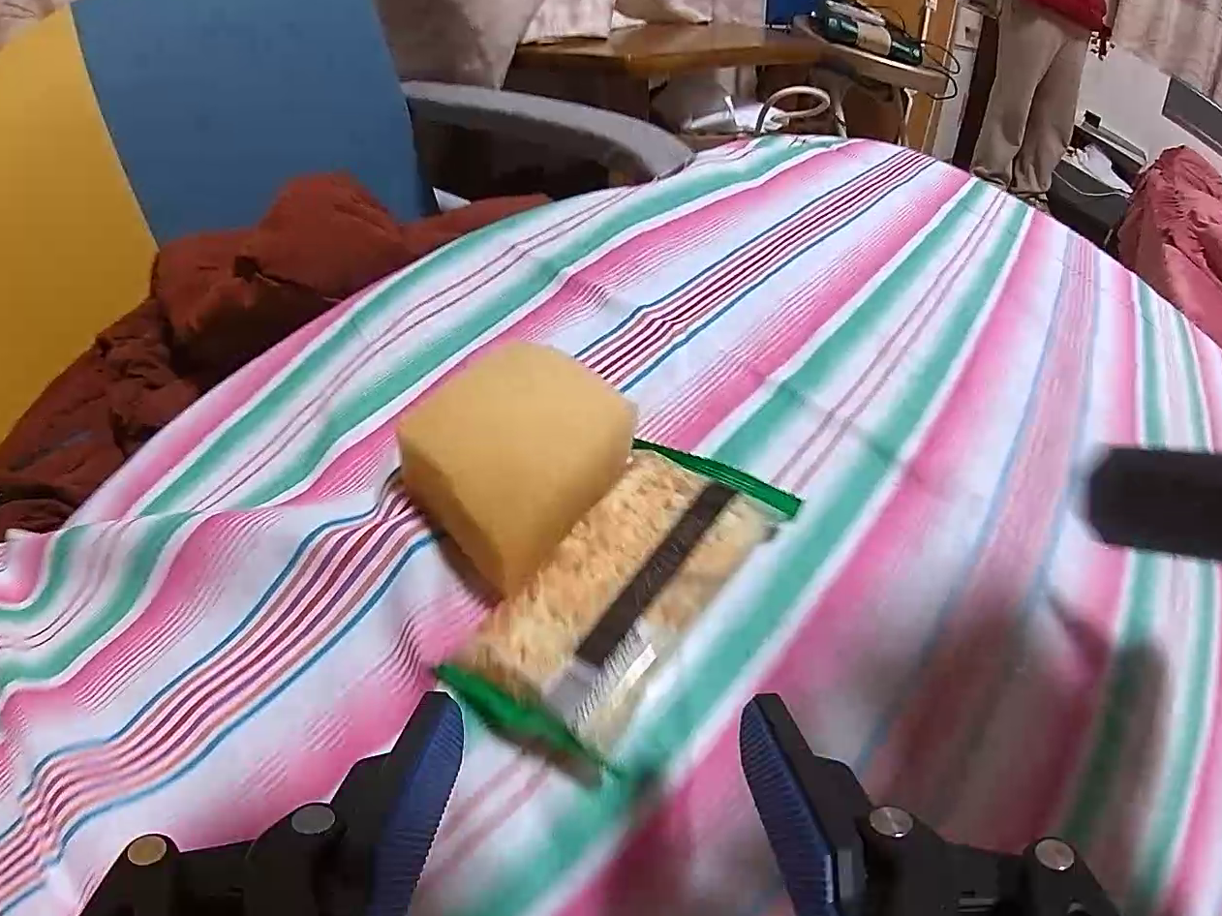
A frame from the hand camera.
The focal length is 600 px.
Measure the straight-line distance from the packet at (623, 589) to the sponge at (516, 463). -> Approximately 4.8 centimeters.
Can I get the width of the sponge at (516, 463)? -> Around 7.1 centimeters, I'd say.
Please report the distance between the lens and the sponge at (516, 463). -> Roughly 17.1 centimeters.
